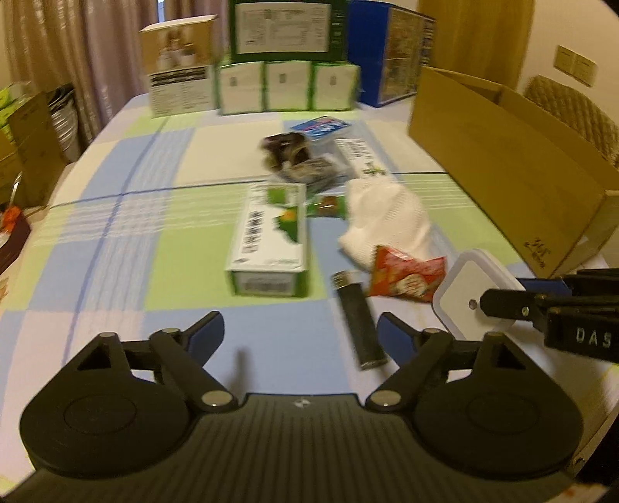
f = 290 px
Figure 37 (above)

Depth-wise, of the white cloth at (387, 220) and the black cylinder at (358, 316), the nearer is the black cylinder.
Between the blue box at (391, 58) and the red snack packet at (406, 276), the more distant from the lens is the blue box.
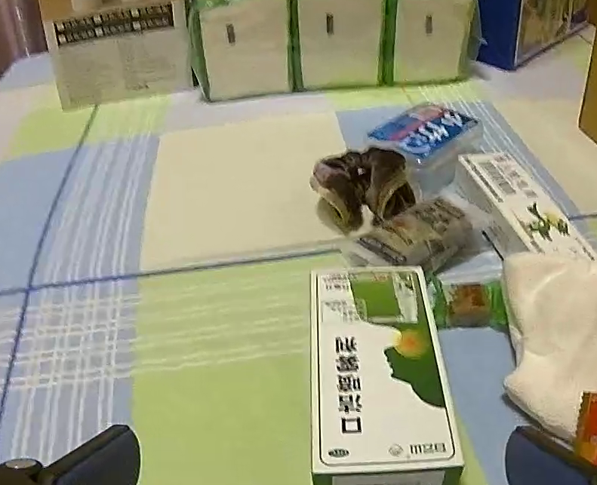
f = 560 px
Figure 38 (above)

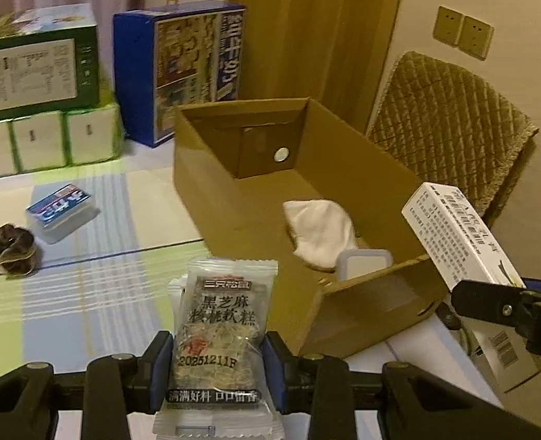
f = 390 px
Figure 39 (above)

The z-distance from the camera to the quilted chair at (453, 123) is 82.7 centimetres.
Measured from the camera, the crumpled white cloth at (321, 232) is 47.5 centimetres away.
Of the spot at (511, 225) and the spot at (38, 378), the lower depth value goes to the spot at (38, 378).
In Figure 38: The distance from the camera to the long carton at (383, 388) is 21.9 centimetres.
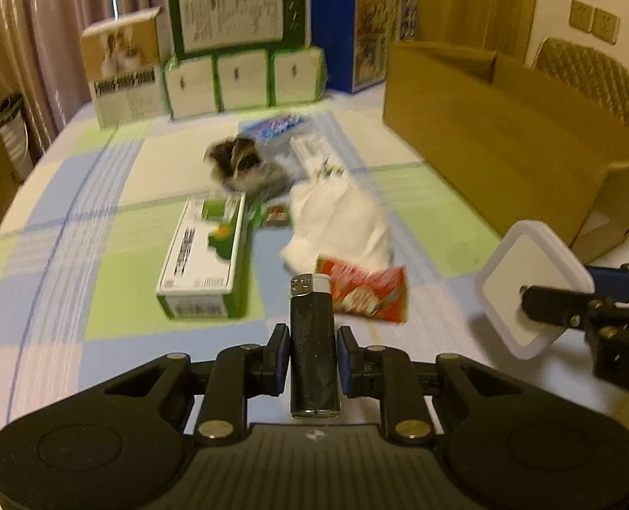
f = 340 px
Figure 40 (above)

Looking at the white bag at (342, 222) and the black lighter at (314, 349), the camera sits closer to the black lighter.
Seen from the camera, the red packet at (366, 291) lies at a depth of 23.1 centimetres.
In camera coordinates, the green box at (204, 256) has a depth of 24.1 centimetres.
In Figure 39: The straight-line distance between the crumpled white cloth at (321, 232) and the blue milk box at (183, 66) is 37.9 centimetres.
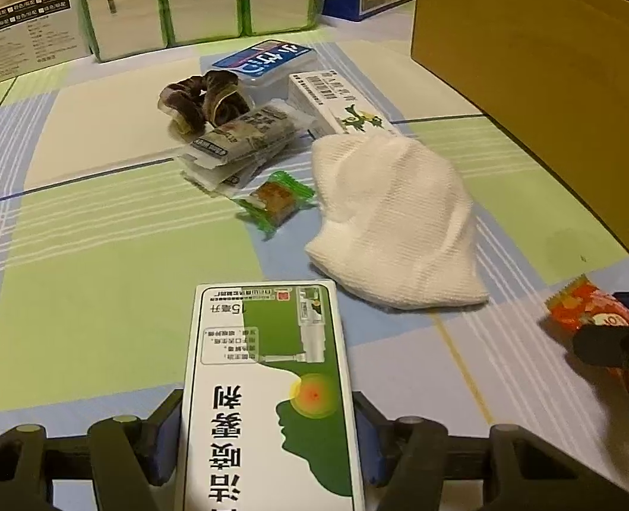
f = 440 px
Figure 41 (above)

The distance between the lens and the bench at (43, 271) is 21.7 centimetres.
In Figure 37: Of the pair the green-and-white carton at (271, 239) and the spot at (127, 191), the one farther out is the spot at (127, 191).
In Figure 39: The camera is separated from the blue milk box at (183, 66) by 62.3 centimetres.
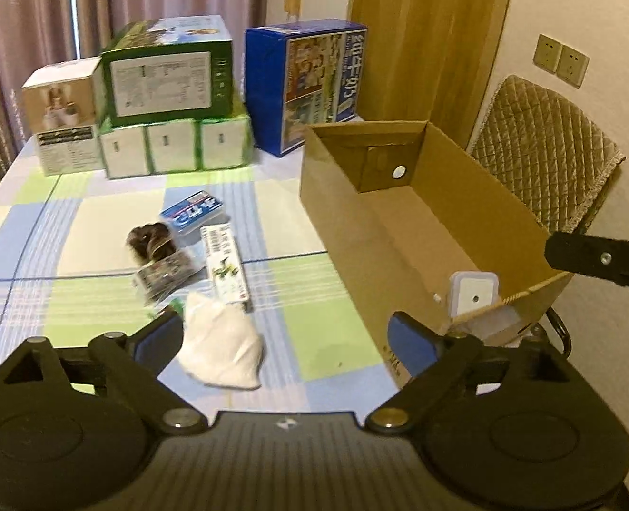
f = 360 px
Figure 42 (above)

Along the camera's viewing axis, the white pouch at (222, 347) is 32.9 centimetres out.
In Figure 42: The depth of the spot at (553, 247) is 18.3 centimetres.
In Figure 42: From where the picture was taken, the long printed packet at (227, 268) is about 41.1 centimetres away.
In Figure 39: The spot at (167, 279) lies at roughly 42.6 centimetres from the camera.
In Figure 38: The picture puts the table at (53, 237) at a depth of 35.9 centimetres.
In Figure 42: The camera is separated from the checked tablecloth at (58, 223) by 44.7 centimetres.
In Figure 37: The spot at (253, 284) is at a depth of 21.6 centimetres.
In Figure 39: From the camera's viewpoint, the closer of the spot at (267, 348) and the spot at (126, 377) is the spot at (126, 377).
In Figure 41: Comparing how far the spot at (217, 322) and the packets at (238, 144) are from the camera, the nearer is the spot at (217, 322).
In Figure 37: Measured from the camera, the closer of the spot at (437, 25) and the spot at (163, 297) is the spot at (163, 297).
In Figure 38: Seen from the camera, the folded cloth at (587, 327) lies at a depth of 22.7 centimetres.
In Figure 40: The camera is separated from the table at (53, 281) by 25.7 centimetres.
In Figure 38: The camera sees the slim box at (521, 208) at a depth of 32.1 centimetres.
